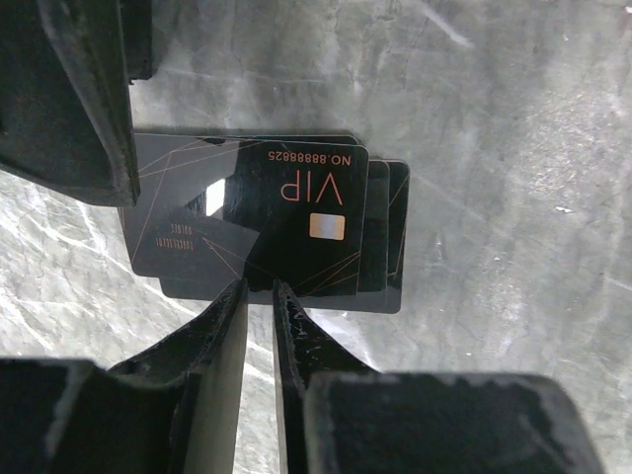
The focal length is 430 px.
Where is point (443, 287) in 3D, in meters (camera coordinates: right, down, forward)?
(0.042, 0.017, 0.144)

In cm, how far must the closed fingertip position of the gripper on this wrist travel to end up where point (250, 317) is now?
2.2

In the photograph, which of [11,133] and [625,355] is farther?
[625,355]

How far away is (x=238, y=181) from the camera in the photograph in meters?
0.136

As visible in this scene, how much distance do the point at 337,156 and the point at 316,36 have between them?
34 mm

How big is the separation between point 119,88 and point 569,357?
155mm

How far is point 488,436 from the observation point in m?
0.032

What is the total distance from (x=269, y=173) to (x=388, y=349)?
78 millimetres

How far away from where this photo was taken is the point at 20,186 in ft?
0.513

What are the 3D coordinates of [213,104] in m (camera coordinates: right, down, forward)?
(-0.032, -0.041, 0.130)

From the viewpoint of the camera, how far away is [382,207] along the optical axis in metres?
0.133

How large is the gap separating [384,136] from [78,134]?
8.2 cm

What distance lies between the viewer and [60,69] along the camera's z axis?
0.063 m

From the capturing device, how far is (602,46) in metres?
0.109

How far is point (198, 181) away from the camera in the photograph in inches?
5.44

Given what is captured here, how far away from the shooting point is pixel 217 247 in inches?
5.80

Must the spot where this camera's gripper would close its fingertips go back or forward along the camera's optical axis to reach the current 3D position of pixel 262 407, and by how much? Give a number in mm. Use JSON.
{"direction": "forward", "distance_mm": 37}

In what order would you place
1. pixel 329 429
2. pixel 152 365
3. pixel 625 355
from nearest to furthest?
pixel 329 429
pixel 152 365
pixel 625 355

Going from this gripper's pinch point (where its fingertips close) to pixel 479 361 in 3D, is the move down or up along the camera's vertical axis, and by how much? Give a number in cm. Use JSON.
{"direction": "down", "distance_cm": 2.6}

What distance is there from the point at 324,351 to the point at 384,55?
0.080 m

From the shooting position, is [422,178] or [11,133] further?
[422,178]

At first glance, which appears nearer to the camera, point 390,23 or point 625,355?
point 390,23

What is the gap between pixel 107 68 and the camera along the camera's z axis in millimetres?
59

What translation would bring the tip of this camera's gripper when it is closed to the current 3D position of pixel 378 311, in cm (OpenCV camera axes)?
(4.1, 0.8, 0.2)

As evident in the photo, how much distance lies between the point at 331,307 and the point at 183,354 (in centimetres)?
7.6

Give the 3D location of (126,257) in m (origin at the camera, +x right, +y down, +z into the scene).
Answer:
(-0.075, 0.008, 0.162)

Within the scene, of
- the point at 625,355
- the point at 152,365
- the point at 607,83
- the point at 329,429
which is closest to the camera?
the point at 329,429
